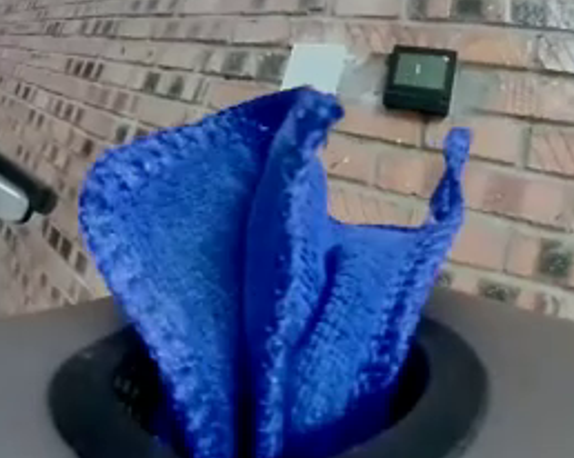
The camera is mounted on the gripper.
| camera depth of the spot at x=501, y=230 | 369 millimeters |
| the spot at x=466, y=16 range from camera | 356 millimeters |
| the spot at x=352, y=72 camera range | 434 millimeters |
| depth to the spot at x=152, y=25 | 619 millimeters |
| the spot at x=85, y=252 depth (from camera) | 716 millimeters |
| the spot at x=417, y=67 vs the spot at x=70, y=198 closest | The spot at x=417, y=67 |
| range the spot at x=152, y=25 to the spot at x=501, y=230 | 758 millimeters |
